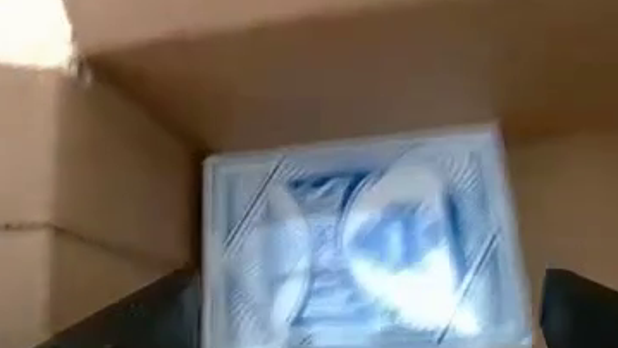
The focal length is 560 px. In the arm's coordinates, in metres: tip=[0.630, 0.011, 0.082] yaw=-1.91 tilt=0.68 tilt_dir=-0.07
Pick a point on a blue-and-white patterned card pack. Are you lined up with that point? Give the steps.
Blue-and-white patterned card pack: pixel (362, 250)
Going straight down, the gripper lands at: (400, 320)
Error right in the image ≈ -0.010 m
Error up in the image ≈ 0.021 m
Image right, in the arm's axes = (cos(yaw), sin(yaw)) = (cos(-1.91), sin(-1.91)) = (-0.333, -0.943)
Image up, in the arm's axes = (-sin(yaw), cos(yaw)) = (0.943, -0.333)
Move = error right * image right + error up * image up = -0.010 * (-0.333, -0.943) + 0.021 * (0.943, -0.333) = (0.023, 0.002) m
Goal = tip + move = (0.630, 0.011) + (0.023, 0.002) = (0.653, 0.013) m
Length of the move = sqrt(0.023^2 + 0.002^2) = 0.023 m
Lined up (within 0.02 m)? 0.023 >= 0.02, so no
